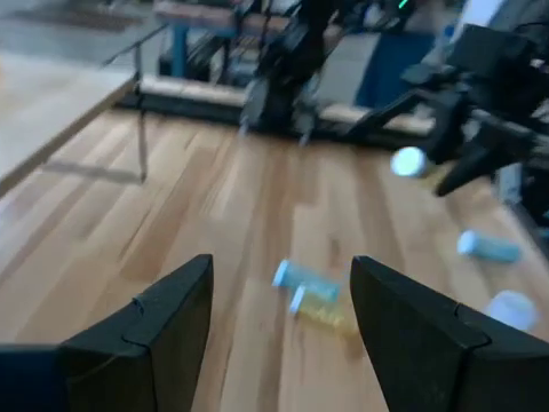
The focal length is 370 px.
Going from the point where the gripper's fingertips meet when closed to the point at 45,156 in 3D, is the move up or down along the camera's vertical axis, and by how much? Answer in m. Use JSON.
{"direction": "up", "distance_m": 0.057}

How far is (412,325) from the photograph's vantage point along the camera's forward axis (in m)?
0.076

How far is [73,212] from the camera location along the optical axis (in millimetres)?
421

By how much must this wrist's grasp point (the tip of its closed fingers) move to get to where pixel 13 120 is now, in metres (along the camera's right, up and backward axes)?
(-0.214, 0.088, -0.175)

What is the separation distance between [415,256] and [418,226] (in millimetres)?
66

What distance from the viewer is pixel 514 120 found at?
34.4cm

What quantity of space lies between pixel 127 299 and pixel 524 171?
65.1 centimetres

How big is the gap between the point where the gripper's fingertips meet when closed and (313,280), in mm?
265

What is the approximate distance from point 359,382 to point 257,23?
4.791 ft

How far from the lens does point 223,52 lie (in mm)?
2541

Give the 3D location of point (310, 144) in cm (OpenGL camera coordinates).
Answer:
(6.1, 10.5, -64.4)

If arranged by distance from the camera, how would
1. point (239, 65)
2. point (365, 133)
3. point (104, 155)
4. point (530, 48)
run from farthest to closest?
point (239, 65), point (365, 133), point (104, 155), point (530, 48)

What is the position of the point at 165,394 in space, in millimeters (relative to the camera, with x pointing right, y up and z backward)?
(-19, -32, -62)

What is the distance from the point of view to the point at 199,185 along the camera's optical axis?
50.0 cm

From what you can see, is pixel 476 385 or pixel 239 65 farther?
pixel 239 65

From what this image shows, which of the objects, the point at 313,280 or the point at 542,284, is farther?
the point at 542,284

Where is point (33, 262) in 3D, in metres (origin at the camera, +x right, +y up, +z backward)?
(-0.239, -0.056, -0.353)

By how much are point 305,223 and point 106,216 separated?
0.784ft

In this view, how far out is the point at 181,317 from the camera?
0.069 m

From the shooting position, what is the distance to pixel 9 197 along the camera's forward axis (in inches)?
16.73

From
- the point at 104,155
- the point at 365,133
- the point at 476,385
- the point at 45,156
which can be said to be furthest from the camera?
the point at 365,133

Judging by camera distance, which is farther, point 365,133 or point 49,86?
point 365,133

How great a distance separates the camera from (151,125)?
2.055ft

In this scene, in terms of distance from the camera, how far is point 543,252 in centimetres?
48.3

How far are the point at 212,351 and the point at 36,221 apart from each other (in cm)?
25.7

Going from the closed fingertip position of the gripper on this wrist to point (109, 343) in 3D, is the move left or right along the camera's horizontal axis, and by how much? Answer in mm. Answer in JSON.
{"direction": "left", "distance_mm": 30}

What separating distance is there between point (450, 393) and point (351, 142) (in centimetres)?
62.0
